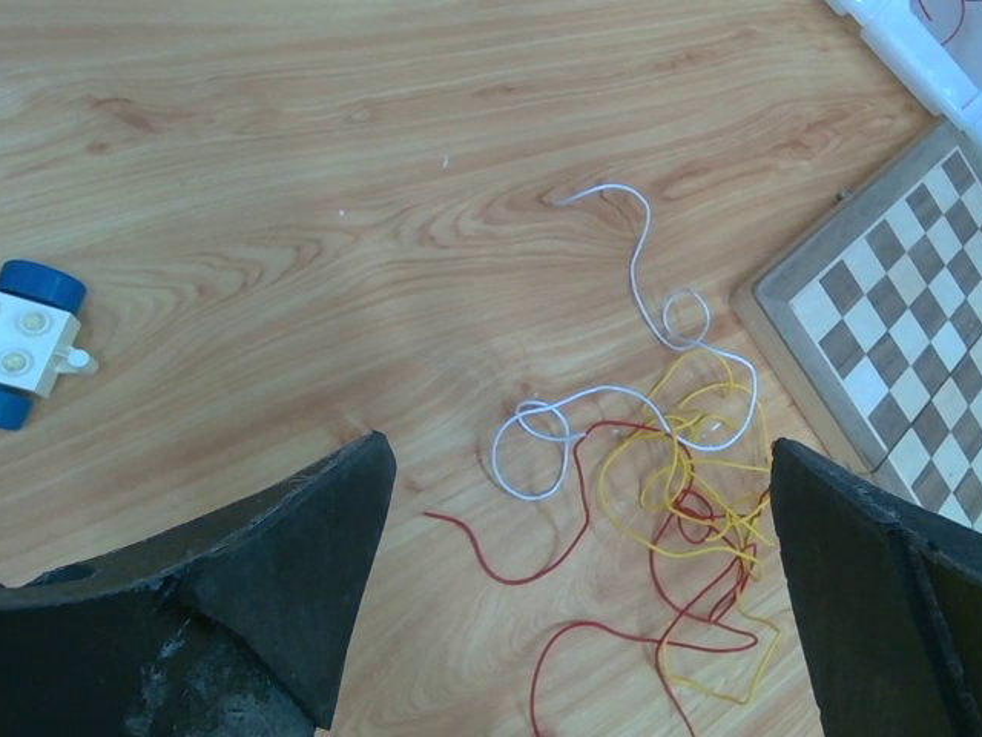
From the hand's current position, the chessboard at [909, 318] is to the right.
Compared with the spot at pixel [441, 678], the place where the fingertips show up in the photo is higher.
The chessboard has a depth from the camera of 46.7 cm.
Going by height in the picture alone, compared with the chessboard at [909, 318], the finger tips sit lower.
